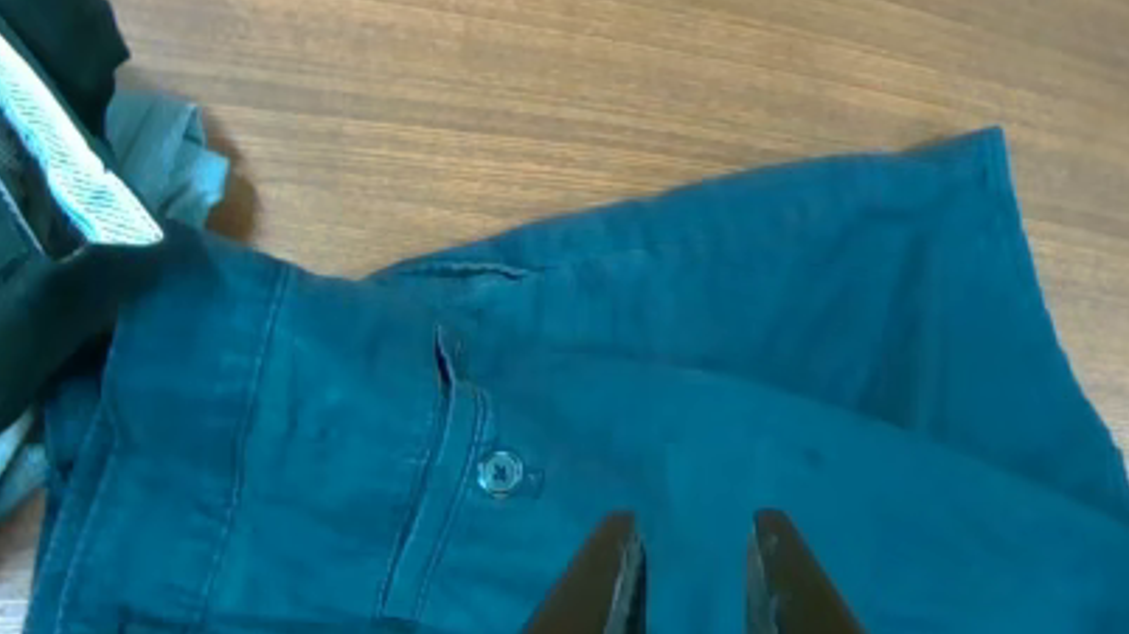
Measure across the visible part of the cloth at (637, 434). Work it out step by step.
Physical size ≈ 45.2 cm
Edges: (47, 437), (1106, 432)
Size in the image = √((1106 − 47)² + (437 − 432)²) = 1059 px
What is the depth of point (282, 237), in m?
0.378
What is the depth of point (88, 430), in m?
0.290
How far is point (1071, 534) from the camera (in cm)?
41.4
